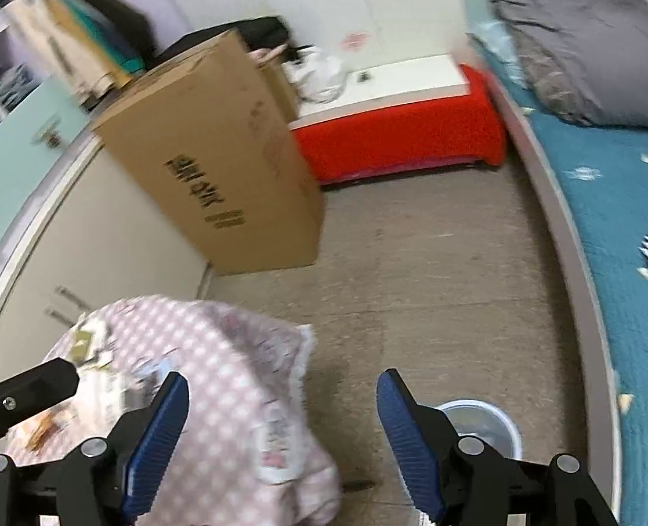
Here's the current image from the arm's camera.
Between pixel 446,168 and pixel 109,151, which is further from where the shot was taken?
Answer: Pixel 446,168.
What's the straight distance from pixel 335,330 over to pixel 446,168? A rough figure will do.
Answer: Roughly 81 cm in a straight line.
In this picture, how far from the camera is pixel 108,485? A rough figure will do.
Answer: Roughly 5 cm from the viewpoint.
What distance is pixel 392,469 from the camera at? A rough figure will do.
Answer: I'd say 82 cm.
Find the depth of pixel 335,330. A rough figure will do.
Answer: 114 cm from the camera.
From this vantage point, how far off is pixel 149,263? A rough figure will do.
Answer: Depth: 112 cm.
